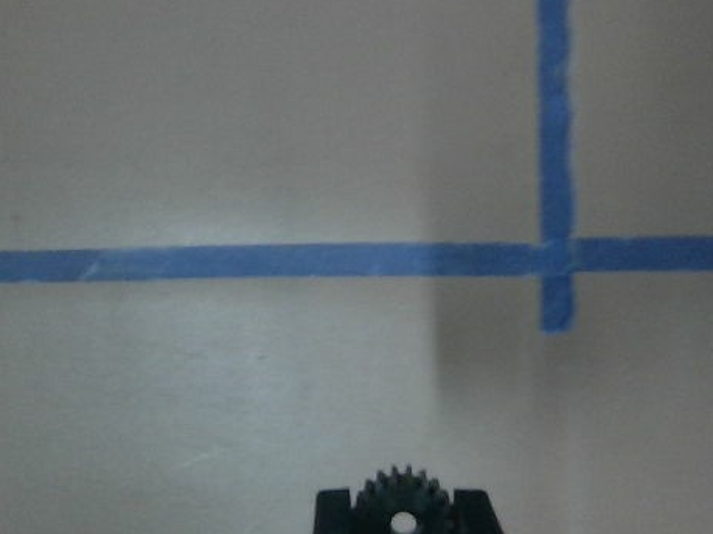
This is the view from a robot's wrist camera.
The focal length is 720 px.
From the viewpoint of this photo, the surface at column 530, row 430 is 21.4 cm away.
Taking depth into account, the surface at column 485, row 61 and the surface at column 435, row 5 are 2.1 cm apart.
The estimated depth of the surface at column 435, row 5 from the camera is 20.6 cm.
Measured from the camera, the surface at column 145, row 402 is 22.5 cm away.
Straight-line distance, the surface at column 435, row 278 to the surface at column 286, row 280: 4.5 cm.
From where the picture was taken, the surface at column 8, row 255 is about 22.6 cm away.
From the viewpoint of this photo, the surface at column 286, row 280 is 21.7 cm away.
